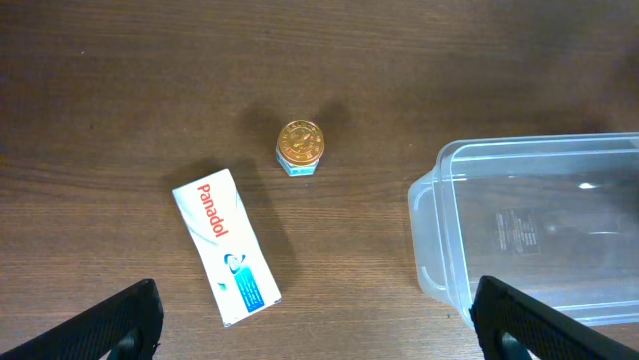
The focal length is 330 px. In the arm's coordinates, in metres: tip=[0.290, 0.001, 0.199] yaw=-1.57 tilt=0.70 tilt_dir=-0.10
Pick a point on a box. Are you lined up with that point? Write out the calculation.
Box: pixel (207, 198)
Spot straight below the gripper: (299, 271)
Error right in the picture ≈ -0.080 m
Error up in the picture ≈ 0.060 m
Picture right, in the arm's axes = (cos(yaw), sin(yaw)) = (cos(-1.57), sin(-1.57)) = (0.001, -1.000)
Picture up, in the arm's axes = (-sin(yaw), cos(yaw)) = (1.000, 0.001)
Move = error right × picture right + error up × picture up = -0.080 × (0.001, -1.000) + 0.060 × (1.000, 0.001) = (0.060, 0.080) m
Goal = tip + move = (0.290, 0.001) + (0.060, 0.080) = (0.350, 0.081) m
Distance to move = √(0.060² + 0.080²) = 0.100 m
Lined up (within 0.02 m)? 0.100 ≥ 0.02, so no
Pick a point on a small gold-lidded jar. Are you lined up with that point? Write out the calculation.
Small gold-lidded jar: pixel (301, 139)
Spot straight below the gripper: (299, 271)
Error right in the picture ≈ -0.003 m
Error up in the picture ≈ 0.108 m
Picture right, in the arm's axes = (cos(yaw), sin(yaw)) = (cos(-1.57), sin(-1.57)) = (0.001, -1.000)
Picture up, in the arm's axes = (-sin(yaw), cos(yaw)) = (1.000, 0.001)
Move = error right × picture right + error up × picture up = -0.003 × (0.001, -1.000) + 0.108 × (1.000, 0.001) = (0.108, 0.003) m
Goal = tip + move = (0.290, 0.001) + (0.108, 0.003) = (0.398, 0.004) m
Distance to move = √(0.108² + 0.003²) = 0.108 m
Lined up (within 0.02 m)? 0.108 ≥ 0.02, so no
